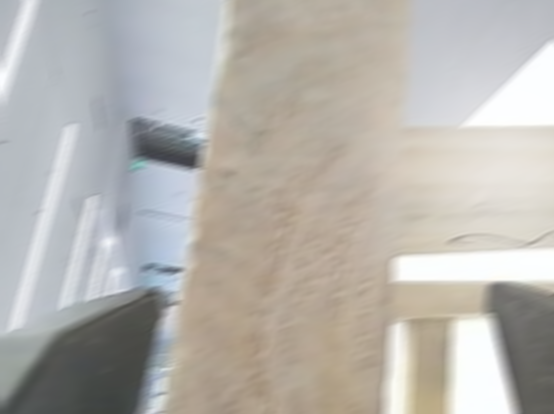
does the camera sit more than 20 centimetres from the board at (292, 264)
no
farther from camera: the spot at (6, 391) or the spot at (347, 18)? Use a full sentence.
Checking the spot at (6, 391) against the spot at (347, 18), the farther from the camera turns out to be the spot at (347, 18).
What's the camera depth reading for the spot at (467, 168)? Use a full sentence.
From the lens, the spot at (467, 168) is about 9.9 centimetres away.
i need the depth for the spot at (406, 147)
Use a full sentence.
Relative to the camera, the spot at (406, 147) sits at a depth of 9.8 centimetres.
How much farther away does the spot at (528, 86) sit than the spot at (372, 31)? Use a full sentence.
Relative to the spot at (372, 31), the spot at (528, 86) is further back by 30.9 centimetres.
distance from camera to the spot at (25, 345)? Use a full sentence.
The spot at (25, 345) lies at roughly 7.1 centimetres from the camera.
